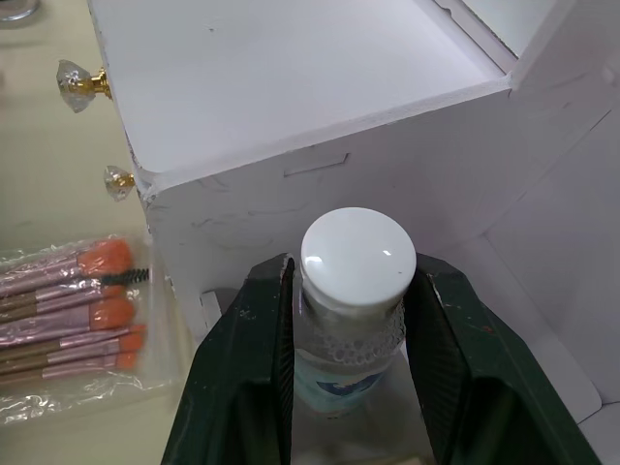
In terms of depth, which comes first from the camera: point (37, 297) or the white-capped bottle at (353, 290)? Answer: The white-capped bottle at (353, 290).
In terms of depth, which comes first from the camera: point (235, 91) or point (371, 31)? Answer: Point (235, 91).
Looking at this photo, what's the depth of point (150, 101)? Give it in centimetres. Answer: 9.2 cm.
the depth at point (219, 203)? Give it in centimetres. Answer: 9.5 cm.
